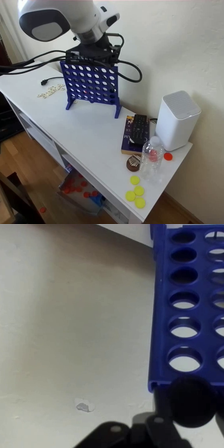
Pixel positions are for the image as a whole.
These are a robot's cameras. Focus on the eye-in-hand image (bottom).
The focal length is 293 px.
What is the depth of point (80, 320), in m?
0.344
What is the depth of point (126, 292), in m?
0.401
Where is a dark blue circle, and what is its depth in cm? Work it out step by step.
Pixel: (192, 401)
Edges: (187, 375), (199, 426)
Apparent size = √((199 - 187)² + (426 - 375)²) = 52 px
Actual size ≈ 2.9 cm
Distance from the camera = focal length × actual size / apparent size = 293 × 2.9 / 52 = 16.3 cm
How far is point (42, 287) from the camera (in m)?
0.343
